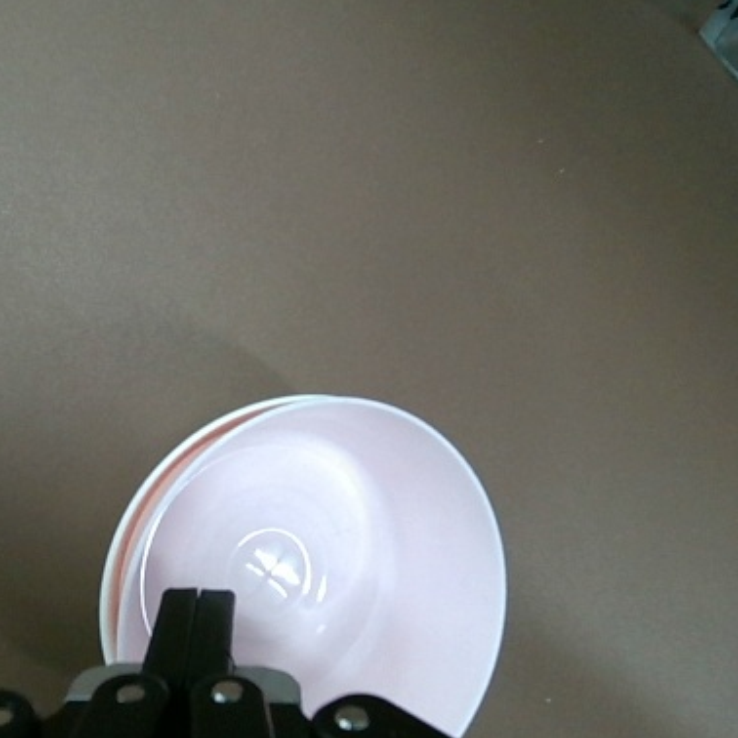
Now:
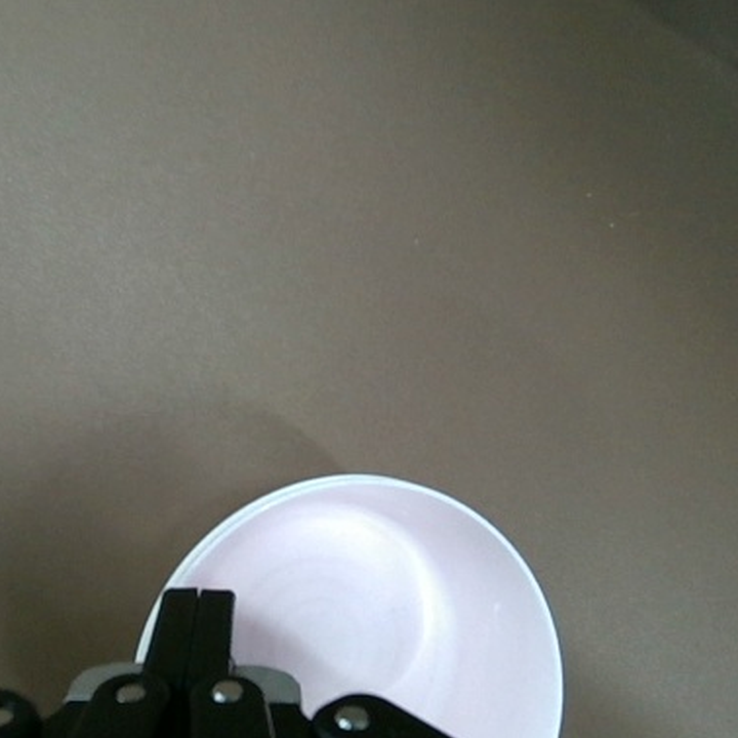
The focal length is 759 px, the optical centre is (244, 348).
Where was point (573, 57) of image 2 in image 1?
[525, 7]
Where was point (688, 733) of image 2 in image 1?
[626, 648]
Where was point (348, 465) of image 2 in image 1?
[308, 395]
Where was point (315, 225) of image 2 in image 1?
[277, 164]
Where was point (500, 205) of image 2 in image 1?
[455, 149]
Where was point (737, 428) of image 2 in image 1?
[675, 364]
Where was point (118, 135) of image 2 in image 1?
[85, 74]
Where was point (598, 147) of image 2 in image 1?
[548, 94]
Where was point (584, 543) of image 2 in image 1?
[532, 471]
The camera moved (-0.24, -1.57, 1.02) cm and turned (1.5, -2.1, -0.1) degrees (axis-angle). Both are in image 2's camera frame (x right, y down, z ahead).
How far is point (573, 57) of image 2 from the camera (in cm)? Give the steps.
Match in image 1: (525, 7)
Lens distortion: small
Corrected for the turn = (525, 7) rotated by (-1.5, 2.1, 0.1) degrees = (554, 26)
Shift in y = 26 - 57 = -31 px
Pixels from centre = 26 - 348 = -322 px
Depth = (focal length * move down - pixels from centre * move ahead) / shift = (759 * (-1.57) - (-322) * 1.02) / (-31) = (-1191.63 - (-328.44)) / (-31) = -863.19 / (-31) = 27.8 cm
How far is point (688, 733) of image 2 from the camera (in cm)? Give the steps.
Match in image 1: (626, 648)
Lens distortion: small
Corrected for the turn = (626, 648) rotated by (-1.5, 2.1, 0.1) degrees = (665, 678)
Shift in y = 678 - 733 = -55 px
Pixels from centre = 678 - 348 = 330 px
Depth = (focal length * move down - pixels from centre * move ahead) / shift = (759 * (-1.57) - 330 * 1.02) / (-55) = (-1191.63 - 336.6) / (-55) = -1528.23 / (-55) = 27.8 cm
